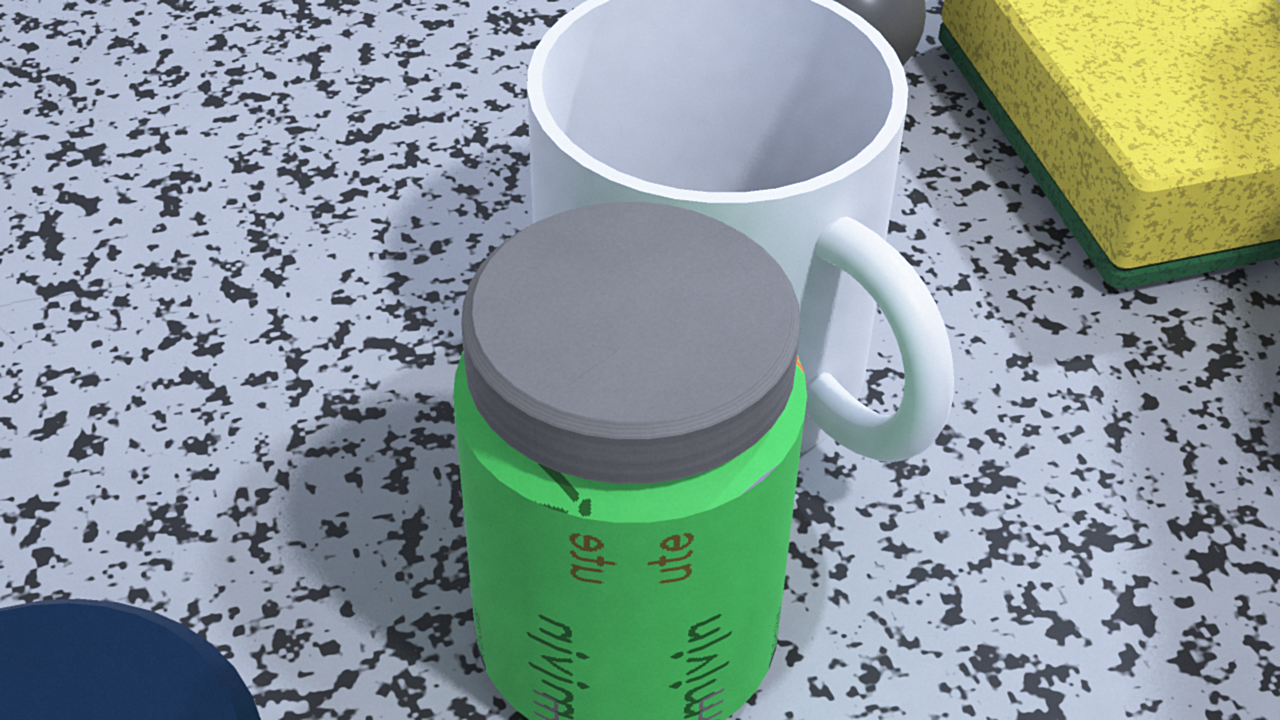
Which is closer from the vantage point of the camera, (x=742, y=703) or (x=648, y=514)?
(x=648, y=514)

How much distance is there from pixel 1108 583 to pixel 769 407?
125 mm

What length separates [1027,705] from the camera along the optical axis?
0.351 metres

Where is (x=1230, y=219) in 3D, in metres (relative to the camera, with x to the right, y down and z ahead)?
(0.146, -0.035, 0.426)

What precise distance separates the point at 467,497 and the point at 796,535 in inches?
3.79

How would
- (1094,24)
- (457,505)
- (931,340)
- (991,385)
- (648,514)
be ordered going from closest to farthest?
(648,514)
(931,340)
(457,505)
(991,385)
(1094,24)

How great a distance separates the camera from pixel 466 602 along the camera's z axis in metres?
0.367

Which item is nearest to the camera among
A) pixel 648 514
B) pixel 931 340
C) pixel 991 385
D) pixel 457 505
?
pixel 648 514

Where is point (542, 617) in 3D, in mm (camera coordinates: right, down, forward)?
(-18, 47, 312)

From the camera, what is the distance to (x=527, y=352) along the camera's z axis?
0.285 metres

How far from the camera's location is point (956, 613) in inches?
14.46

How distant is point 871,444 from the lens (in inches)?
14.38

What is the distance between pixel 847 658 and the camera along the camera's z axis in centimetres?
35.9

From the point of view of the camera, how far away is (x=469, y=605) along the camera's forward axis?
36.7 cm

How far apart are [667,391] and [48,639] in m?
0.128

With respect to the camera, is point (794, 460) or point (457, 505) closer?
point (794, 460)

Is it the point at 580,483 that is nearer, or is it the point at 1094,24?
the point at 580,483

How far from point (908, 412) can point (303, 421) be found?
14.4 cm

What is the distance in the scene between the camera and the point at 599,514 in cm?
28.6

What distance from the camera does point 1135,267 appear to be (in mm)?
431

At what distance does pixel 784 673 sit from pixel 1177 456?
11.3cm

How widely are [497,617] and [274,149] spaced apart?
0.647ft

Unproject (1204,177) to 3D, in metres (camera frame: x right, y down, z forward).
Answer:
(0.136, -0.044, 0.413)
